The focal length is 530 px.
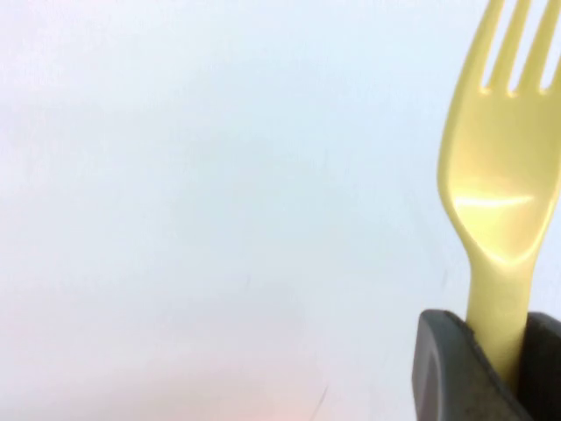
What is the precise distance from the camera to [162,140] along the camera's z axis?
0.371 m

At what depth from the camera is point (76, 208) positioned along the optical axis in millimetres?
355

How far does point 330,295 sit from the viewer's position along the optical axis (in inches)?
16.88

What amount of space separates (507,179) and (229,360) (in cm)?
30.5

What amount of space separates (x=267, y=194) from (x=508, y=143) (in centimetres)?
27.2

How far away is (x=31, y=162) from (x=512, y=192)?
315 mm

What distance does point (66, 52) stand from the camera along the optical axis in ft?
1.175

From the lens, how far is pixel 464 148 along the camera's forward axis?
0.126 m

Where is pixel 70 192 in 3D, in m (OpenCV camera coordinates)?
(-0.138, -0.017, 0.355)

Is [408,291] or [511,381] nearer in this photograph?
[511,381]

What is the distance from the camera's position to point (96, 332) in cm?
34.8

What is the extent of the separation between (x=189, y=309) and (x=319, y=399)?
0.163 m

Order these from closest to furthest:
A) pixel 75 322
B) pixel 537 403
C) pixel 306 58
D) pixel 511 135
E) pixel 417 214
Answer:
pixel 537 403, pixel 511 135, pixel 75 322, pixel 306 58, pixel 417 214

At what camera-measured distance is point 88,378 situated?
347mm

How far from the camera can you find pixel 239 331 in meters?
0.392

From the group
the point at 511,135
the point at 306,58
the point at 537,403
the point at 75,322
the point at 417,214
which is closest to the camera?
the point at 537,403

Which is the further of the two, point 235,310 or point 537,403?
point 235,310

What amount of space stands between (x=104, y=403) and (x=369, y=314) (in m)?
0.220

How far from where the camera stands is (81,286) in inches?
13.63

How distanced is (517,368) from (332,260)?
1.025 feet

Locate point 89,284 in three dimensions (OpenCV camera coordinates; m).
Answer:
(-0.123, 0.044, 0.349)

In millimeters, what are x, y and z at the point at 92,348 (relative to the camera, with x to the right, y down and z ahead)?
(-120, 85, 347)

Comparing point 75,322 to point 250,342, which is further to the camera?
point 250,342
